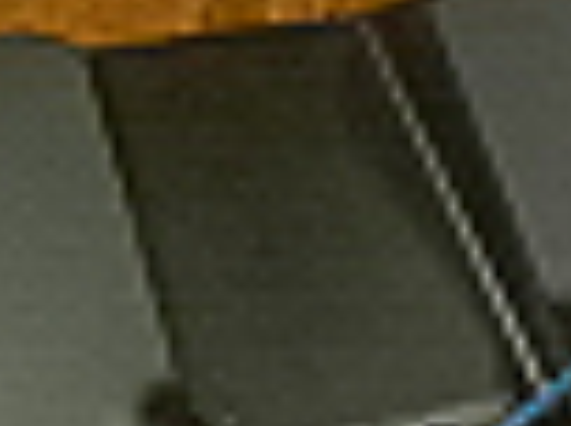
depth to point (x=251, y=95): 55 cm
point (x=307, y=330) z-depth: 50 cm
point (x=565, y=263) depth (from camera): 53 cm
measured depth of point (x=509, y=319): 53 cm
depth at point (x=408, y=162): 56 cm
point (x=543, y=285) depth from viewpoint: 52 cm
